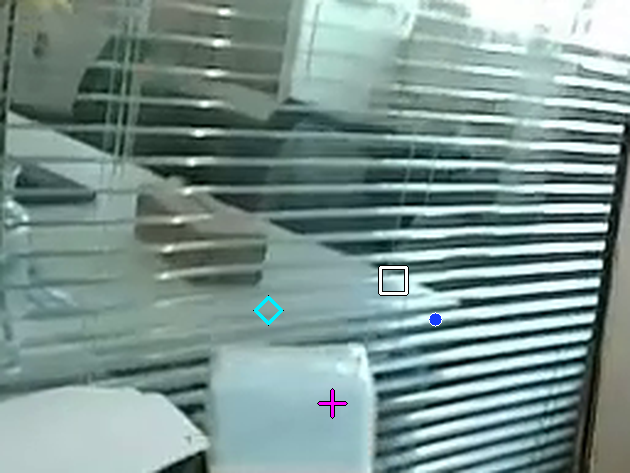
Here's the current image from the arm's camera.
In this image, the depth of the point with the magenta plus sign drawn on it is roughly 118 millimeters.
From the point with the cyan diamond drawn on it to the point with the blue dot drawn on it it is 197 millimeters.
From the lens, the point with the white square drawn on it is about 990 millimeters away.
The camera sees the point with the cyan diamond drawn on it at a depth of 911 millimeters.
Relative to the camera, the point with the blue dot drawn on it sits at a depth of 1035 millimeters.
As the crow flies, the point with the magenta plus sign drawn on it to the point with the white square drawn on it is 875 millimeters.
